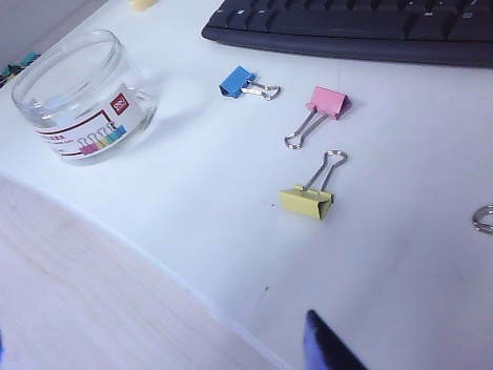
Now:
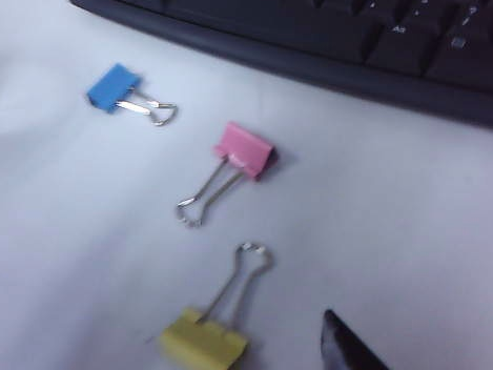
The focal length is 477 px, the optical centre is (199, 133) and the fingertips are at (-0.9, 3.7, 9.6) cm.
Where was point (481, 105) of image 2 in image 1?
[485, 51]
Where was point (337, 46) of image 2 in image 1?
[387, 31]
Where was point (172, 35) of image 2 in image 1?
[275, 45]
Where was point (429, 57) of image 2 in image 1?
[449, 27]
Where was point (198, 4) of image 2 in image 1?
[291, 22]
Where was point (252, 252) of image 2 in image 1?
[334, 155]
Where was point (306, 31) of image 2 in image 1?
[366, 25]
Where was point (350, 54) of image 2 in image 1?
[396, 34]
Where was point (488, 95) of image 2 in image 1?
[489, 43]
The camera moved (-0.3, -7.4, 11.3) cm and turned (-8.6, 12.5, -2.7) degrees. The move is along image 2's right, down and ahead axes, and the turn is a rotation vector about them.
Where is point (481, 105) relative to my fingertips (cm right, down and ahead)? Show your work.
Same point in image 1: (485, 51)
Lens distortion: small
With the camera's turn undone = (485, 51) rotated by (8.6, -12.5, 2.7) degrees = (370, -3)
Parallax in x = 370 - 481 = -111 px
Pixels from centre = 370 - 199 = 171 px
Depth = (focal length · move right - pixels from centre · move ahead) / parallax = (477 · (-0.3) - 171 · 11.3) / (-111) = (-143.1 - 1932.3) / (-111) = -2075.4 / (-111) = 18.7 cm
Right of the camera = (x - centre x) · depth / focal length = (481 - 199) · 18.7 / 477 = 11.1 cm
Down from the camera = (y - centre y) · depth / focal length = (105 - 133) · 18.7 / 477 = -1.1 cm
Offset = (right, down, depth) - fingertips = (11.1, -1.1, 18.7) - (-0.9, 3.7, 9.6) = (12.0, -4.8, 9.1) cm
Between the fingers? no
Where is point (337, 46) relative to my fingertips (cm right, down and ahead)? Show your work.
Same point in image 1: (387, 31)
Lens distortion: small
With the camera's turn undone = (387, 31) rotated by (8.6, -12.5, 2.7) degrees = (286, -32)
Parallax in y = -32 - 46 = -78 px
Pixels from centre = -32 - 133 = -165 px
Depth = (focal length · move down - pixels from centre · move ahead) / parallax = (477 · (-7.4) - (-165) · 11.3) / (-78) = (-3529.8 - (-1864.5)) / (-78) = -1665.3 / (-78) = 21.3 cm
Right of the camera = (x - centre x) · depth / focal length = (337 - 199) · 21.3 / 477 = 6.2 cm
Down from the camera = (y - centre y) · depth / focal length = (46 - 133) · 21.3 / 477 = -3.9 cm
Offset = (right, down, depth) - fingertips = (6.2, -3.9, 21.3) - (-0.9, 3.7, 9.6) = (7.1, -7.6, 11.7) cm
Between the fingers? no
